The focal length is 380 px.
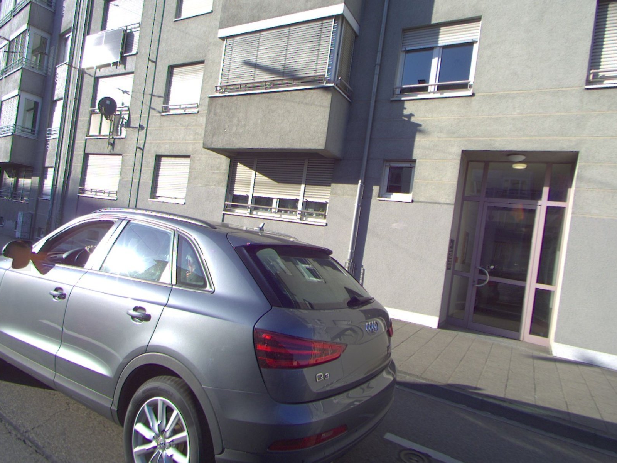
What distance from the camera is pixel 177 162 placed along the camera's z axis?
37.7ft

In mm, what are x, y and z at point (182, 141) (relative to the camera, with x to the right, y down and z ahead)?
(-3726, -2544, 11279)

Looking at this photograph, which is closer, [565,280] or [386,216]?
[565,280]

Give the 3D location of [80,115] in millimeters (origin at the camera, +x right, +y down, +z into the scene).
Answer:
(-8475, -4118, 14168)

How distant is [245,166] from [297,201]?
1.74 meters

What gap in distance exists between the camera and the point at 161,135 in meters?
11.8

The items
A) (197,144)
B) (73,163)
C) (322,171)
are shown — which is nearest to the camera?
(322,171)

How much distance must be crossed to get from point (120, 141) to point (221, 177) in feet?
15.9

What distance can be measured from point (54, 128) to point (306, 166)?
12.4 meters

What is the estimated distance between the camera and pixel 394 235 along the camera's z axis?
7.86m

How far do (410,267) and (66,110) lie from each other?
14405 millimetres

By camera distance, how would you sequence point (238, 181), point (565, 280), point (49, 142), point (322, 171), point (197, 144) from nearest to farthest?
point (565, 280) → point (322, 171) → point (238, 181) → point (197, 144) → point (49, 142)

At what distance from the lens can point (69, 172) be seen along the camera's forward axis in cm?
1421

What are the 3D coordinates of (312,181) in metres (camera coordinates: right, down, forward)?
(0.10, -1.15, 9.05)

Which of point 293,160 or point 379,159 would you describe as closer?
point 379,159

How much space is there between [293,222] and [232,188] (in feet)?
7.32

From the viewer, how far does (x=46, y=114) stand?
53.2ft

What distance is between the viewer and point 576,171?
6.92 m

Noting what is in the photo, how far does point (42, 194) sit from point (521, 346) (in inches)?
709

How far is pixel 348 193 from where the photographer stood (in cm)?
845

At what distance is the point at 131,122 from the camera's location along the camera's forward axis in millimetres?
12592

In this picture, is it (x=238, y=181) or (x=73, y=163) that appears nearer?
(x=238, y=181)

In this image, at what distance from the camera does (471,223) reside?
9960 mm
